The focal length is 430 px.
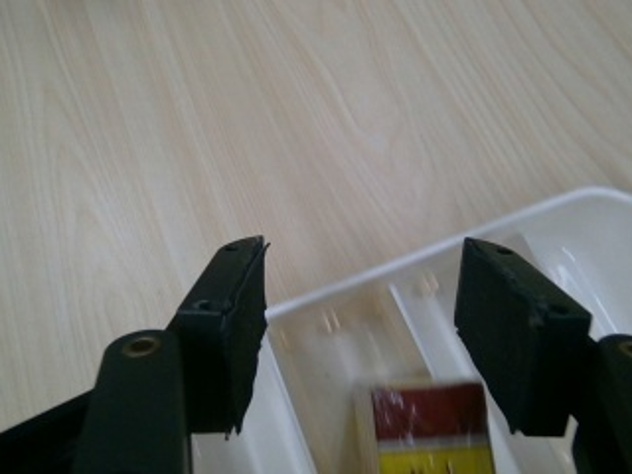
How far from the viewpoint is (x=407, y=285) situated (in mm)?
220

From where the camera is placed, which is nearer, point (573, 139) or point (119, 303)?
point (119, 303)

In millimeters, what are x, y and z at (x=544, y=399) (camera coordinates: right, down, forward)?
(39, 28, 72)

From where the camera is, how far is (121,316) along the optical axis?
218 millimetres

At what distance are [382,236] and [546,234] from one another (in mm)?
83

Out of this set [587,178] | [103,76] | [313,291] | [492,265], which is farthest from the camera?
[103,76]

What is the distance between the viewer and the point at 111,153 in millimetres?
245

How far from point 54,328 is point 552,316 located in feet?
0.750

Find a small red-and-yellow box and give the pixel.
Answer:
[425,427]

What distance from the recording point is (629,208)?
0.186 m

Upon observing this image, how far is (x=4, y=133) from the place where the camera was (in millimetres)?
251

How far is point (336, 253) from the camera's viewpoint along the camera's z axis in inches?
8.89

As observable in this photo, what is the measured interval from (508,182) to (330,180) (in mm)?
99

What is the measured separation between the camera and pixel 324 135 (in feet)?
0.808

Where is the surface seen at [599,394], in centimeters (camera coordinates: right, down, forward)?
(4.1, 2.3, 6.2)

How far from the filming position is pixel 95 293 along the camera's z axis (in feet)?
0.728

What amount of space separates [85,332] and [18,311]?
0.038 meters
